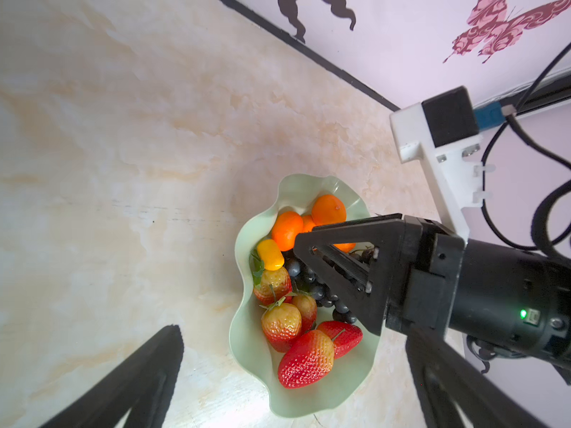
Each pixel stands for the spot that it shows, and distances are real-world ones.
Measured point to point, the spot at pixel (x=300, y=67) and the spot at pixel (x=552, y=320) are 0.38 m apart.
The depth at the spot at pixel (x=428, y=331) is 0.08 m.
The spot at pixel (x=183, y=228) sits 0.24 m from the camera.
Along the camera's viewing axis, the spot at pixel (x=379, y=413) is 0.38 m out.
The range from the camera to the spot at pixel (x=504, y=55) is 0.47 m.
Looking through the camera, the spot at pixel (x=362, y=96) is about 0.46 m away.
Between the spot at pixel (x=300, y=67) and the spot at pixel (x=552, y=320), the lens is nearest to the spot at pixel (x=552, y=320).
